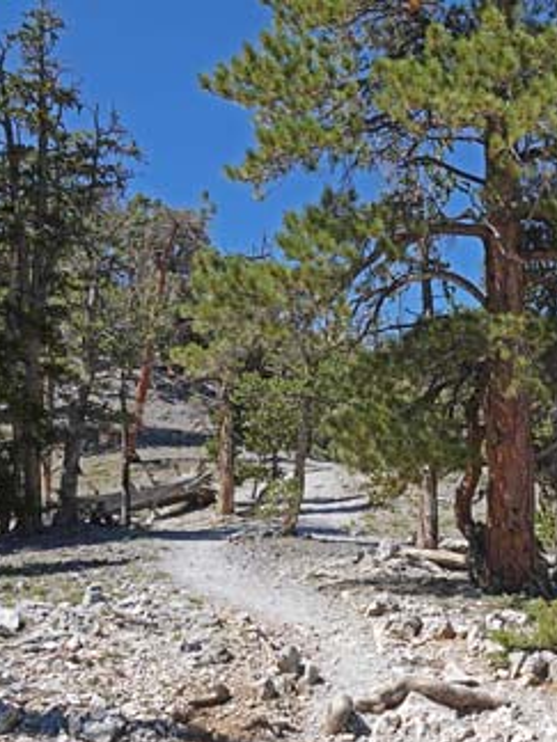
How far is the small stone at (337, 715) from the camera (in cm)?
714.5
